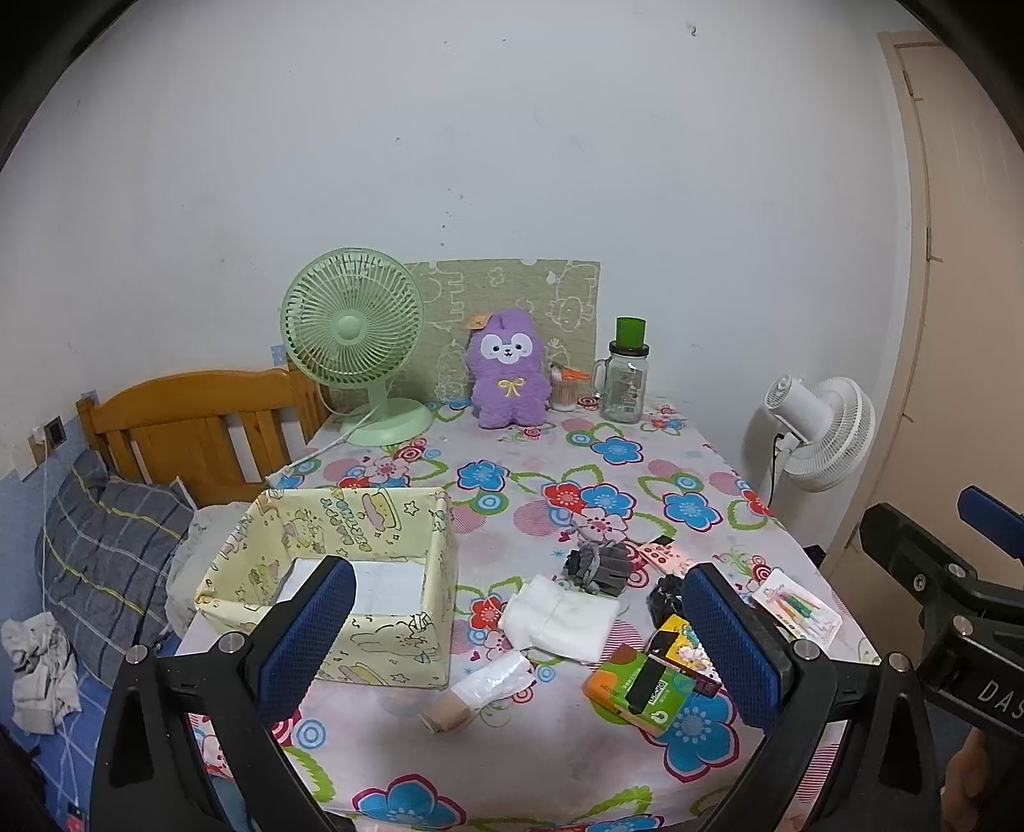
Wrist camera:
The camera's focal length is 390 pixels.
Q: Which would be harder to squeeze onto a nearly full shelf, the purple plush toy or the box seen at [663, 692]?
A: the purple plush toy
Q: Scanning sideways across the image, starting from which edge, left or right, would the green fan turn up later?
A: right
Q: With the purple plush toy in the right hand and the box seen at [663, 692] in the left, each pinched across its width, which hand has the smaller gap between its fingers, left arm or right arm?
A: left arm
